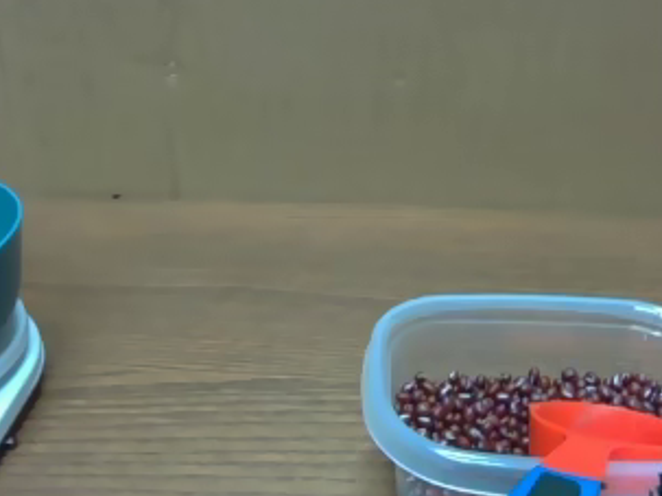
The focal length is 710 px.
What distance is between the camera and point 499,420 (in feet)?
1.095

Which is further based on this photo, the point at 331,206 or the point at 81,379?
the point at 331,206

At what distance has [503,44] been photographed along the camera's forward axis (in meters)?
0.563

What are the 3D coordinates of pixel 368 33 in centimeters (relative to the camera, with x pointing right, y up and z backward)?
(3.0, 17.3, -56.7)

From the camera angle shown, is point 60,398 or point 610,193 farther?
point 610,193

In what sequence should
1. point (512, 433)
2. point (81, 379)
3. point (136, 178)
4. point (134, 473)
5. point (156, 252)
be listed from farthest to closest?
point (136, 178), point (156, 252), point (81, 379), point (134, 473), point (512, 433)

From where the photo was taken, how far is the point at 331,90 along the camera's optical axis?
1.934 feet

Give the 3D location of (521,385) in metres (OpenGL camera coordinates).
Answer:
(0.092, -0.067, -0.351)

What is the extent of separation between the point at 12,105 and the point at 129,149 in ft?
0.361

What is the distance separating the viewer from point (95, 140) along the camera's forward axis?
0.626 metres

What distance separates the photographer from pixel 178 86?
59.8 centimetres

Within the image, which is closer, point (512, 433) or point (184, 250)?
point (512, 433)

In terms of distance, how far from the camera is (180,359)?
42.9 centimetres

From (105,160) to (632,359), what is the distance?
0.471 metres

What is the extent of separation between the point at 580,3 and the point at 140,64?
35.8 cm

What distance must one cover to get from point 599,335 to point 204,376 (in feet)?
0.711

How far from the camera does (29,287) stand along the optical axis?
502mm

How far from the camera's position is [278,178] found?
630 mm

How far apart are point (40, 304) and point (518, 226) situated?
0.376 meters

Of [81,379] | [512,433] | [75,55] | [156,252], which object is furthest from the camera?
[75,55]

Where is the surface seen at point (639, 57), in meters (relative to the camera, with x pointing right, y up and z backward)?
(0.244, 0.151, -0.561)

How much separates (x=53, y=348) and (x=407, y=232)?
0.940ft

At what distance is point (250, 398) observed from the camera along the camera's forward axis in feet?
1.300
